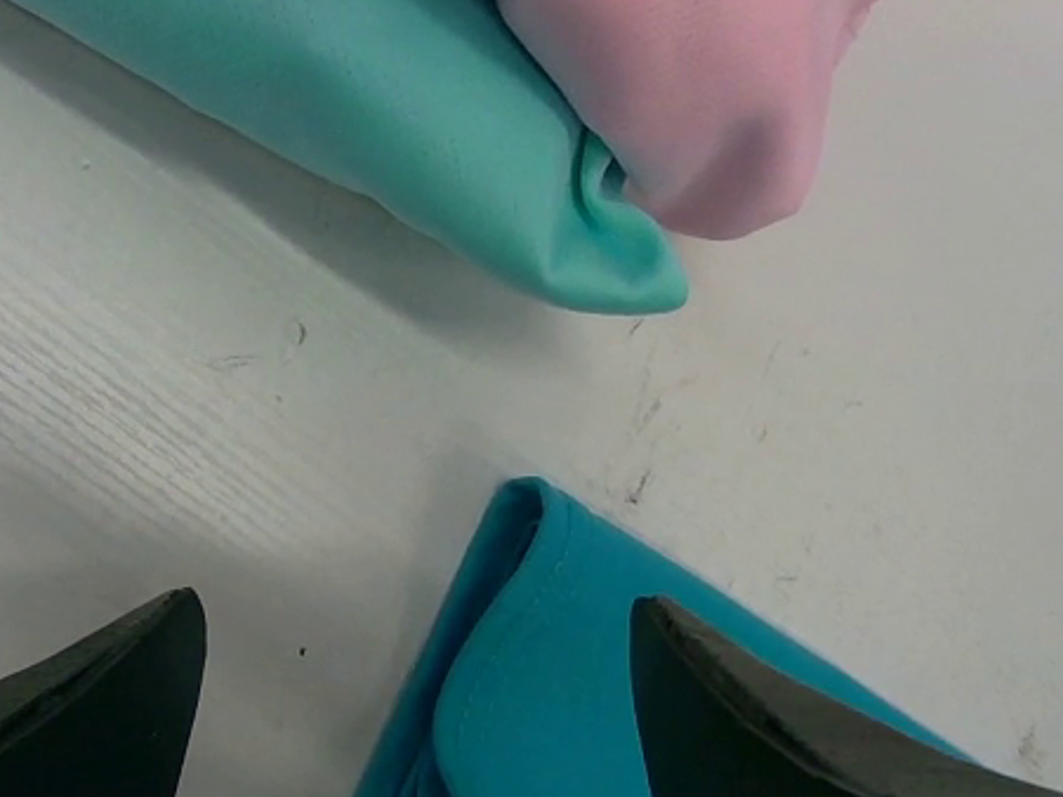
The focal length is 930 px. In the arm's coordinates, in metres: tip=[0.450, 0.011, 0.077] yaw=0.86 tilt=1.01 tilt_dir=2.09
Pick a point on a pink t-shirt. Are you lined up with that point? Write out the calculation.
Pink t-shirt: pixel (694, 45)
Where the gripper would land if it went straight down: (306, 593)
Gap right in the picture ~ 0.039 m
Gap up in the picture ~ 0.093 m
Picture right, in the arm's axes = (cos(yaw), sin(yaw)) = (cos(0.86), sin(0.86)) = (0.652, 0.758)
Picture up, in the arm's axes = (-sin(yaw), cos(yaw)) = (-0.758, 0.652)
Move = gap right * picture right + gap up * picture up = 0.039 * (0.652, 0.758) + 0.093 * (-0.758, 0.652) = (-0.045, 0.090) m
Target = tip + move = (0.450, 0.011) + (-0.045, 0.090) = (0.405, 0.101) m
Distance to move = sqrt((-0.045)**2 + 0.090**2) = 0.101 m
Lined up (within 0.02 m)? 0.101 >= 0.02, so no
